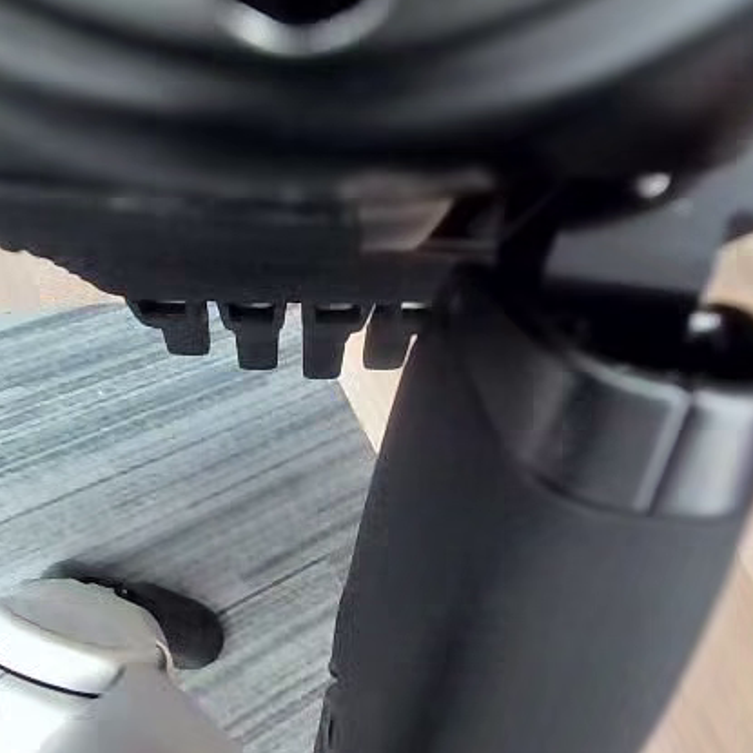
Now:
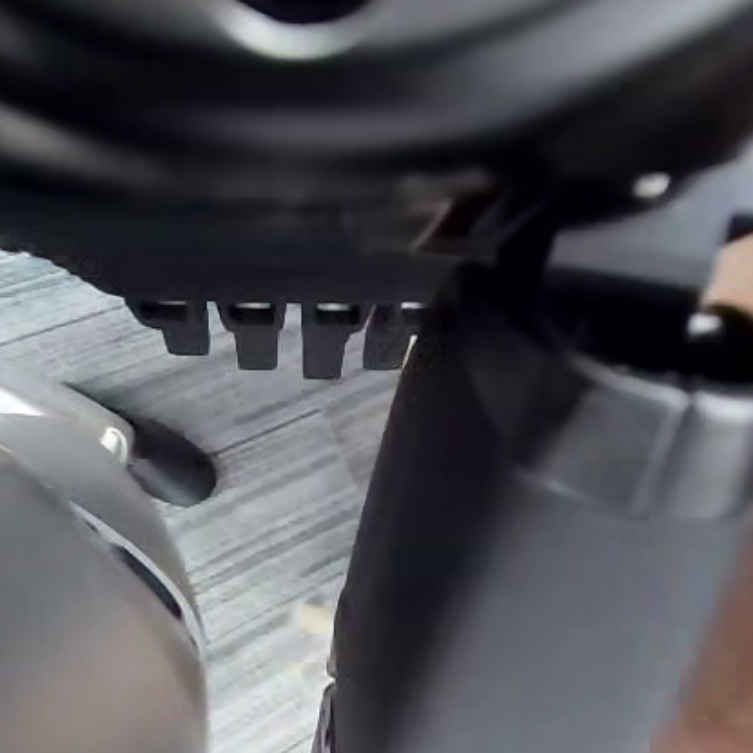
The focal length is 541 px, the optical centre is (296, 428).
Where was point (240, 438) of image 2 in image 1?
[247, 592]
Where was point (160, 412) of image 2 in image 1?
[163, 575]
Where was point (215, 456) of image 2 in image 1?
[222, 614]
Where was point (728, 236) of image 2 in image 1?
on the gripper
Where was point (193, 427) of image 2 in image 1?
[198, 586]
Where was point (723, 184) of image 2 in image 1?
moved
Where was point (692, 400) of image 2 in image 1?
on the gripper
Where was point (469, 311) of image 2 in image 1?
on the gripper
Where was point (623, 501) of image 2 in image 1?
on the gripper
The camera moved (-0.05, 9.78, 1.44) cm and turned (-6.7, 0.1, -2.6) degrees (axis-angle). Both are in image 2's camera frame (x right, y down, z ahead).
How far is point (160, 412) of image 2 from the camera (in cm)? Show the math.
In image 1: (163, 575)
Lens distortion: small
With the camera's turn undone = (163, 575) rotated by (6.7, -0.1, 2.6) degrees = (160, 503)
Shift in y = 503 - 412 = 91 px
Pixels from centre = 503 - 428 = 75 px
Depth = (focal length × move down - pixels from centre × move ahead) / shift = (541 × 9.78 - 75 × 1.44) / 91 = (5290.98 - 108) / 91 = 5182.98 / 91 = 57.0 cm
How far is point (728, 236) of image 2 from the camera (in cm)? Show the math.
In image 1: it moves with the camera, so can't triangulate
Depth ≈ 4.7 cm
